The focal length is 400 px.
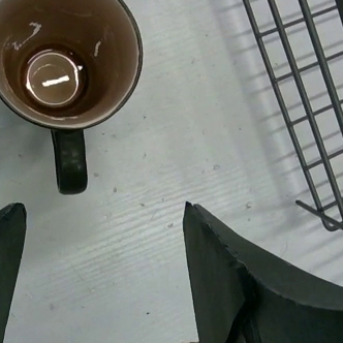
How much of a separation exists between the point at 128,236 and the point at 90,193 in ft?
0.122

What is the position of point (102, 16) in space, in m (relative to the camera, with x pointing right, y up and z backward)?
(-0.032, 0.073, -0.184)

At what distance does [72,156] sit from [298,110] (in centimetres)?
18.1

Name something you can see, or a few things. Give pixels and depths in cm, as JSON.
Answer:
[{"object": "brown cup", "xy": [62, 43], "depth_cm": 22.8}, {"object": "table", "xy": [147, 224], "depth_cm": 26.0}]

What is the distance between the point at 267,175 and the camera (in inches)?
11.34

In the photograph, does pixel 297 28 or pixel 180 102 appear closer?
pixel 180 102

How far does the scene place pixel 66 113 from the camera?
0.233 meters

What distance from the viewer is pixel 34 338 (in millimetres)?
239

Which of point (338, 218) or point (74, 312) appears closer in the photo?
point (74, 312)

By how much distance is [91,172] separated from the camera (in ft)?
0.811

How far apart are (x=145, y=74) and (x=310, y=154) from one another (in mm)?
132

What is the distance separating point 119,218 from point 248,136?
10.4 cm

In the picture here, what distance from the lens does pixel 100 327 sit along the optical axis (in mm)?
252

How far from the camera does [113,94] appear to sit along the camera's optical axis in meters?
0.190

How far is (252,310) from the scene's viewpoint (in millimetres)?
84

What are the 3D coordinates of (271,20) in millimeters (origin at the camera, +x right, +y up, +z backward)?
(68, 105, -286)

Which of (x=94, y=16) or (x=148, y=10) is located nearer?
(x=94, y=16)

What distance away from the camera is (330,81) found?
0.696 feet
